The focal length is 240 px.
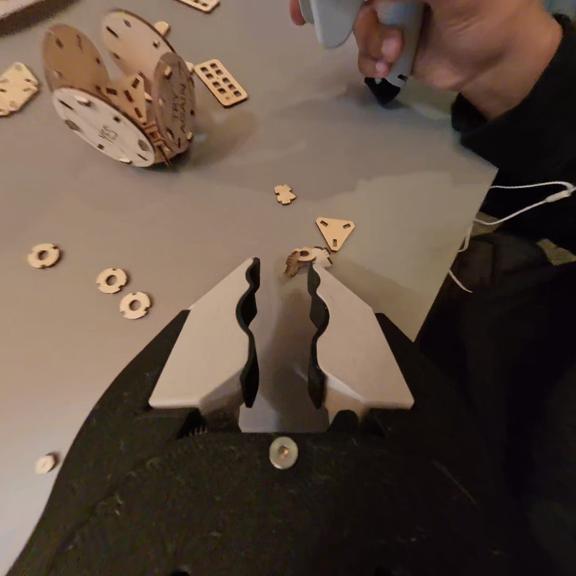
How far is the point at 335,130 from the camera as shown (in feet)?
0.70

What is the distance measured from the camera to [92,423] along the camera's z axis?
59mm

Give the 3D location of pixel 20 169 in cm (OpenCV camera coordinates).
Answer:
(-19.7, -8.8, 17.8)

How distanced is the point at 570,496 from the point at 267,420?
0.15 meters

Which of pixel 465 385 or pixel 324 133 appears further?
pixel 324 133

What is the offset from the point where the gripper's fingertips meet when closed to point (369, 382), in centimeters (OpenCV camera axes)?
(2.3, 4.1, -8.4)

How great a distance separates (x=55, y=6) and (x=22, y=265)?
0.27 metres

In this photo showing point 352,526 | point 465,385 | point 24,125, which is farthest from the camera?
point 24,125

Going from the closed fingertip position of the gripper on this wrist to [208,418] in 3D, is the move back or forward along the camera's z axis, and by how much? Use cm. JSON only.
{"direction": "back", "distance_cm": 8.9}

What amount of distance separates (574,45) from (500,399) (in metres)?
0.24

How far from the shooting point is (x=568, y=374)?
0.459 ft

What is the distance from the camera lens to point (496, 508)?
46 mm

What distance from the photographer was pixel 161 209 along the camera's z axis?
0.18 meters

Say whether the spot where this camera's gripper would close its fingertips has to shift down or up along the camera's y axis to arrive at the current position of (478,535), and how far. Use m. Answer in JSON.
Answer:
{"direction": "down", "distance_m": 0.055}

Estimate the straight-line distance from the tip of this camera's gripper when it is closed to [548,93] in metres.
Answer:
0.22

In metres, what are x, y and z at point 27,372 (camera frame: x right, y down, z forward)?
(-0.152, 0.049, 0.141)

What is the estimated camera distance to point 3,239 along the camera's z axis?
162 millimetres

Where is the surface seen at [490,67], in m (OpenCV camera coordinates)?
(0.146, -0.159, 0.174)

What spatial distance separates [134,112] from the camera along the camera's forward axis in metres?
0.18

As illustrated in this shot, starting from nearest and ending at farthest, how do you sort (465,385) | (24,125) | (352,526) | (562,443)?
(352,526)
(562,443)
(465,385)
(24,125)

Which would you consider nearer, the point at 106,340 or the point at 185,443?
the point at 185,443

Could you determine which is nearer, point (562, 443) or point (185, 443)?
point (185, 443)

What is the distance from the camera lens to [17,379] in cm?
13.9

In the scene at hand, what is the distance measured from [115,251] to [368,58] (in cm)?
23.8

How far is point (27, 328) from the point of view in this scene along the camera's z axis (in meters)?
0.15

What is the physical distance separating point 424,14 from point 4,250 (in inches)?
12.86

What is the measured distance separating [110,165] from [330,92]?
7.94 inches
